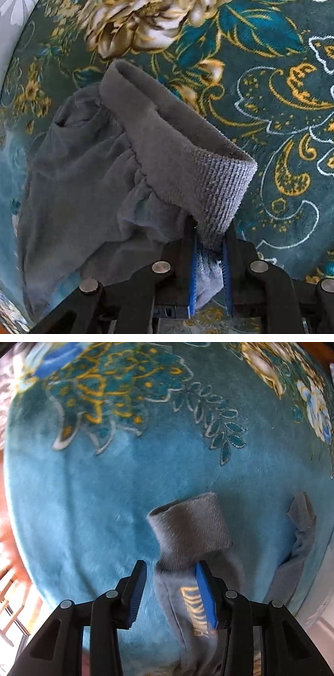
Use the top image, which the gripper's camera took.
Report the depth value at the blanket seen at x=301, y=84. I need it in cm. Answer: About 19.8 cm.
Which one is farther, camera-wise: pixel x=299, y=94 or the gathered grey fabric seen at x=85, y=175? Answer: The gathered grey fabric seen at x=85, y=175.
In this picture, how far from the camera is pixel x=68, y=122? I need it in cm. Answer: About 27.3 cm.
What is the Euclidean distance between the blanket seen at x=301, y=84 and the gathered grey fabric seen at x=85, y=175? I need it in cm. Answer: About 26.0 cm.
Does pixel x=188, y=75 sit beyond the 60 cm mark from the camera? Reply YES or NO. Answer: NO.
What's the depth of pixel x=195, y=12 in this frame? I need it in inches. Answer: About 9.0 in.
